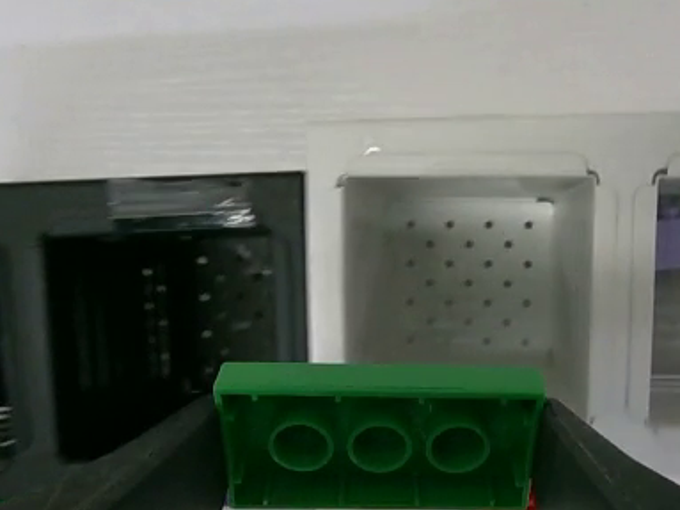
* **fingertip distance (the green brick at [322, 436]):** 14 mm
